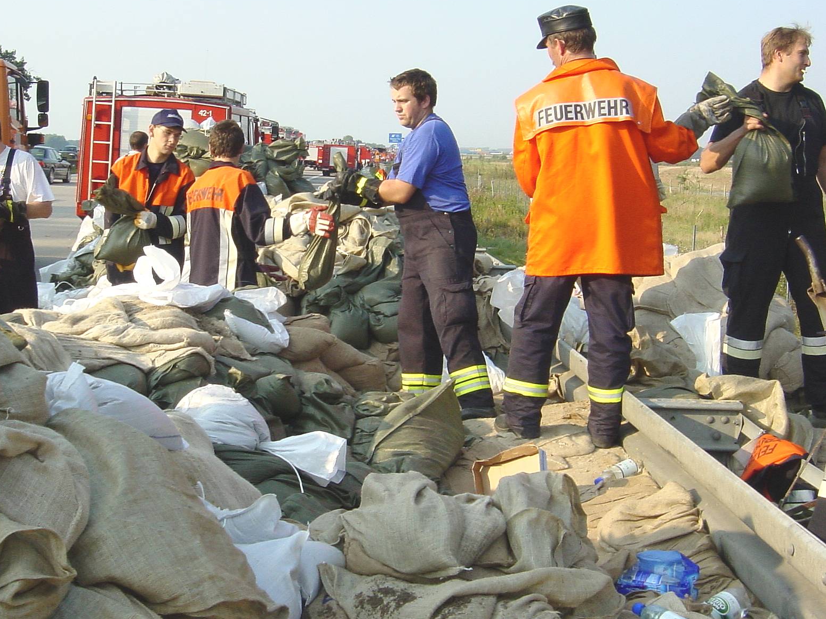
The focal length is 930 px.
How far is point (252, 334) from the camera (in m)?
5.016
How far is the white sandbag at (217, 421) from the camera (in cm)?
372.7
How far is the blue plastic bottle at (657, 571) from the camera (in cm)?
284.2
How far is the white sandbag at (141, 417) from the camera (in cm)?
292.4
